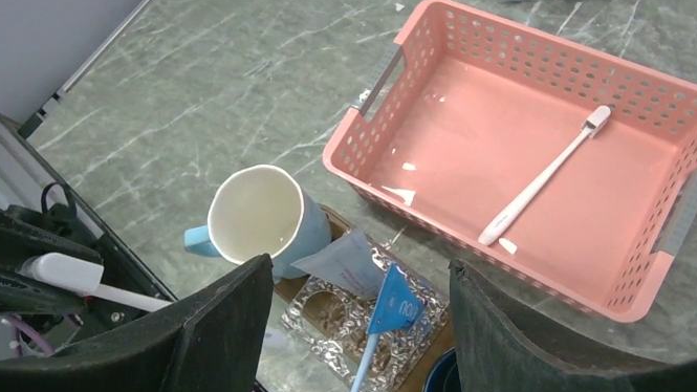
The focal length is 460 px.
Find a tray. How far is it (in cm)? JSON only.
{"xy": [498, 90], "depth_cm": 49.7}
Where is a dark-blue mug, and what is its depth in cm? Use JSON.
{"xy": [442, 390], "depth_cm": 33.9}
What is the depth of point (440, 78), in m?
0.516
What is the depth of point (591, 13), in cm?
50.6
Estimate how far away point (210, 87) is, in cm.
58.5
